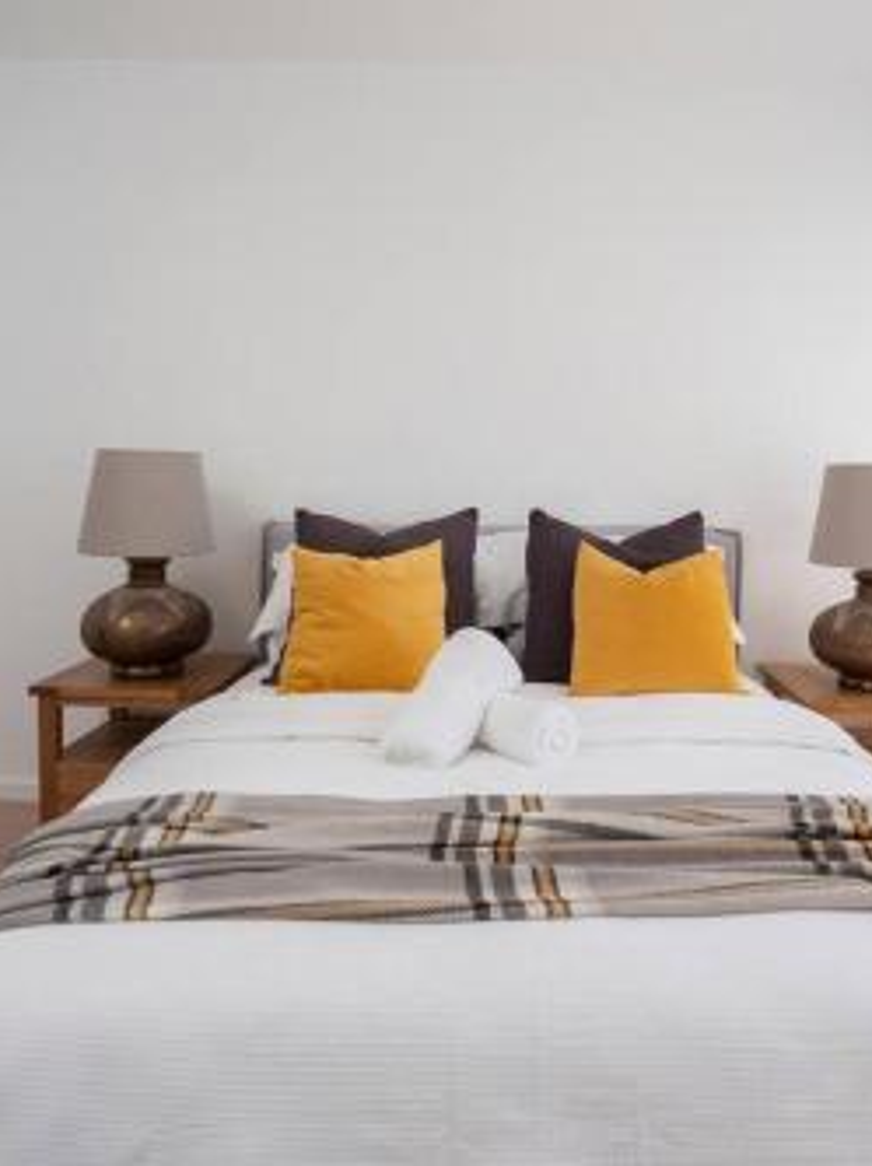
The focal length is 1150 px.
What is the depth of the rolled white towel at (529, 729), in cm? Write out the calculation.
Edges: (479, 730), (579, 730)
Actual size ≈ 20.3 cm
Size in pixels = 579 − 479 = 100 px
Distance from the camera = focal length × actual size ÷ size in pixels = 1150 × 20.3 ÷ 100 = 233.4 cm
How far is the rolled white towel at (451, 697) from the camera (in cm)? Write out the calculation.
Edges: (496, 637), (395, 762)
Actual size ≈ 32.8 cm
Size in pixels = √((496 − 395)² + (762 − 637)²) = 161 px
Distance from the camera = focal length × actual size ÷ size in pixels = 1150 × 32.8 ÷ 161 = 234.3 cm
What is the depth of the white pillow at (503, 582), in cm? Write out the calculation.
Edges: (501, 530), (501, 626)
Actual size ≈ 29.0 cm
Size in pixels = 626 − 530 = 96 px
Distance from the camera = focal length × actual size ÷ size in pixels = 1150 × 29.0 ÷ 96 = 347.4 cm
